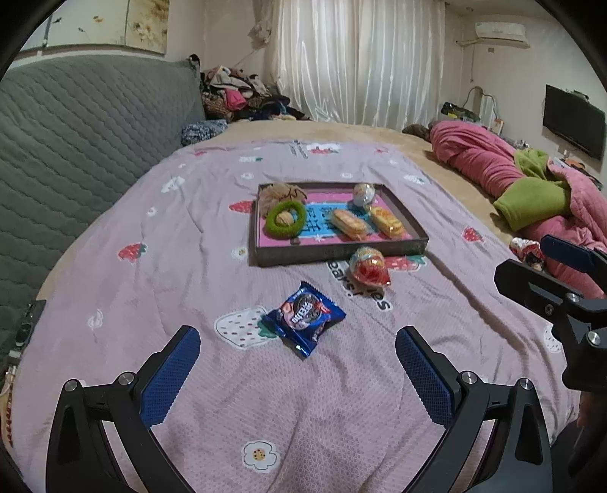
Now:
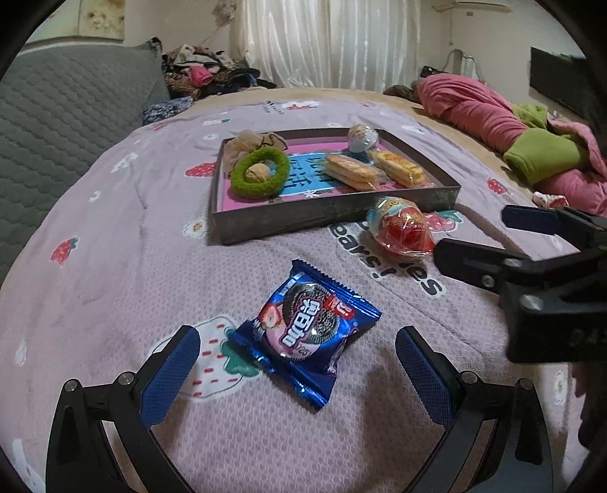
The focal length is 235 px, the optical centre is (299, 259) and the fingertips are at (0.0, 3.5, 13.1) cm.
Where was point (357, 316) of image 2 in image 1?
[331, 313]
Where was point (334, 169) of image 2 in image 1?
[337, 221]
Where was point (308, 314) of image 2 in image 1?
[305, 309]
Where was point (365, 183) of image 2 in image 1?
[355, 234]
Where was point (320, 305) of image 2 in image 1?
[312, 305]
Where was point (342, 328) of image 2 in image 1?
[322, 318]
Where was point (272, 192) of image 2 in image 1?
[293, 234]
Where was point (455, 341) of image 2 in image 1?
[389, 336]
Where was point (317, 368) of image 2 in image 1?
[307, 336]
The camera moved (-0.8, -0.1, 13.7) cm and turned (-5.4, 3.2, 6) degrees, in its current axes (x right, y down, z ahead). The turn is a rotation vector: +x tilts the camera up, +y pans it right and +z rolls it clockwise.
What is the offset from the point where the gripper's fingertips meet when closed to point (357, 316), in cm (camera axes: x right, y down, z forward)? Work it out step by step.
Match in image 1: (331, 313)
Lens distortion: small
Without the rotation = (331, 313) rotated by (5.4, -3.2, -6) degrees = (322, 287)
Disparity in x = 322 - 357 = -35 px
Pixels from centre = 322 - 299 = 23 px
Depth = (focal length × move right - pixels from centre × move ahead) / disparity = (235 × (-0.8) - 23 × 13.7) / (-35) = (-188 - 315.1) / (-35) = -503.1 / (-35) = 14.4 cm
Right of the camera ≈ 3.7 cm
Down from the camera ≈ 3.6 cm
Offset = (right, down, depth) - fingertips = (3.7, 3.6, 14.4) - (0.0, 3.5, 13.1) = (3.7, 0.1, 1.3) cm
Between the fingers? maybe
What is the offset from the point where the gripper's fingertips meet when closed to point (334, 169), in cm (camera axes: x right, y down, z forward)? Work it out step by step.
Match in image 1: (337, 221)
Lens distortion: too large to triangulate
Estimated depth ≈ 28.0 cm
Right of the camera ≈ 4.3 cm
Down from the camera ≈ -11.4 cm
Offset = (right, down, depth) - fingertips = (4.3, -11.4, 28.0) - (0.0, 3.5, 13.1) = (4.3, -14.9, 14.9) cm
Between the fingers? no
